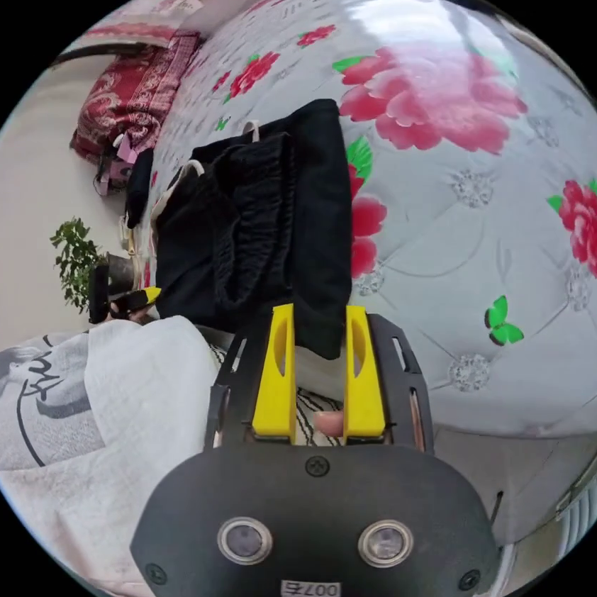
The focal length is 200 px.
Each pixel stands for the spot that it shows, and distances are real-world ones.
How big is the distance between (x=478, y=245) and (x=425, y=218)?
4.3 centimetres

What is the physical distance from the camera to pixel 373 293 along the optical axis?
0.148 m

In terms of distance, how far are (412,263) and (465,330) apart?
6.1cm

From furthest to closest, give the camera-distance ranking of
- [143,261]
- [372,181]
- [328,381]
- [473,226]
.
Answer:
[143,261]
[328,381]
[372,181]
[473,226]

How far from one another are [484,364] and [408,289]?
0.079 meters

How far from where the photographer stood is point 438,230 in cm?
11.4

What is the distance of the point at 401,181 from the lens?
0.126 meters

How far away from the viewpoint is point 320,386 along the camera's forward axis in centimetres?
18.0

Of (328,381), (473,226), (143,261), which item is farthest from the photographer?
(143,261)

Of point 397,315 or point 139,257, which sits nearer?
point 397,315

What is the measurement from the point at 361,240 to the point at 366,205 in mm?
30

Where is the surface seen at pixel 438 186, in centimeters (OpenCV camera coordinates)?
(10.0, -8.4, 10.9)

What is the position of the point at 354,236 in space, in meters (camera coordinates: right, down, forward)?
(0.046, -0.052, 0.156)

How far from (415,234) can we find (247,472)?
0.162m

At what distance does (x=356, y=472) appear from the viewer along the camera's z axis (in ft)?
0.126

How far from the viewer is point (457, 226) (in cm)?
10.5

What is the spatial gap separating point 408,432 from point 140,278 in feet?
3.238

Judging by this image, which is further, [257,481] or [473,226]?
[473,226]

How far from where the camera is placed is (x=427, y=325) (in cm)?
12.2

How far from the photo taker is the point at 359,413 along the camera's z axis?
59 millimetres

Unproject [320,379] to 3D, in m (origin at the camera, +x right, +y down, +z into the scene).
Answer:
(0.021, 0.078, 0.179)

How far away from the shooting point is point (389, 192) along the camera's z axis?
0.437 ft

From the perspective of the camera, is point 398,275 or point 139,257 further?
point 139,257
